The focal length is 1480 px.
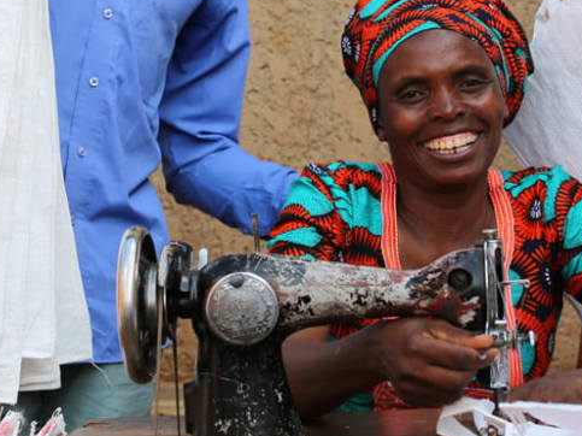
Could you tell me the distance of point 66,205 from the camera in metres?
2.11

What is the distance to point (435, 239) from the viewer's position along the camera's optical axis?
223 centimetres

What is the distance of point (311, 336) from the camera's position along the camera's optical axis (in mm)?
2062

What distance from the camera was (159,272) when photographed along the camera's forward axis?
1.71 metres

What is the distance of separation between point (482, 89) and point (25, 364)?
762 millimetres

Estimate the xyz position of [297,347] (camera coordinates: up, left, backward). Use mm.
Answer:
(-176, -8, -2010)

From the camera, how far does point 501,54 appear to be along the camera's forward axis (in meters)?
2.20

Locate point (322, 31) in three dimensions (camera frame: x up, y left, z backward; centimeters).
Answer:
(47, -8, -373)

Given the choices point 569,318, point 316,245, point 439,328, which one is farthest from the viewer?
point 569,318

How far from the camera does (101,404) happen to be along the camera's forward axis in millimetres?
2273

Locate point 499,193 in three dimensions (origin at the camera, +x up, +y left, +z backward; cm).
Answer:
(4, -32, -225)

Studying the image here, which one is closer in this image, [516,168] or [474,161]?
[474,161]

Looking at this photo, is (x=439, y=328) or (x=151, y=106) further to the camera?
(x=151, y=106)

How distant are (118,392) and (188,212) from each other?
1.48 metres

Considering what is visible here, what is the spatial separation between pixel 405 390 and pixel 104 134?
2.41ft

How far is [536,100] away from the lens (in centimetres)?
237

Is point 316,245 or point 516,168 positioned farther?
point 516,168

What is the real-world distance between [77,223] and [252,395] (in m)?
0.64

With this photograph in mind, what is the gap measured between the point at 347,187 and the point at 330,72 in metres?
1.53

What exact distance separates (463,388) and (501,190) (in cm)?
56

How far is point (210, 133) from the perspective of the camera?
2510 millimetres

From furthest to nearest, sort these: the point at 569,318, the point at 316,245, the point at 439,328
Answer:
the point at 569,318 → the point at 316,245 → the point at 439,328

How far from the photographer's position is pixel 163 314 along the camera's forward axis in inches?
68.7
